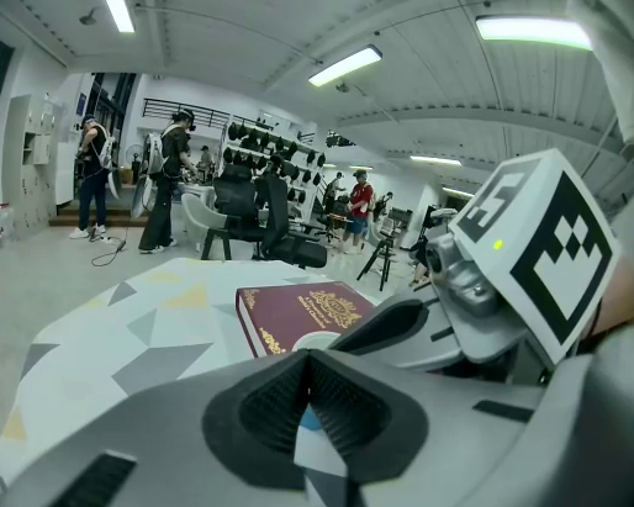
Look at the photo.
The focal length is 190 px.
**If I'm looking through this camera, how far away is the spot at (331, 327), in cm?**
24.0 centimeters

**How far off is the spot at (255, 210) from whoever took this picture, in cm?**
202.2 centimeters

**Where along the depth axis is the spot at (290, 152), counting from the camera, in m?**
3.169 meters

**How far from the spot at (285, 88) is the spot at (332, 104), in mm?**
950 millimeters

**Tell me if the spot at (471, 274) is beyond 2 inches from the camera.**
yep

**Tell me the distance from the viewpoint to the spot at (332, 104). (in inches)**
122.7 inches

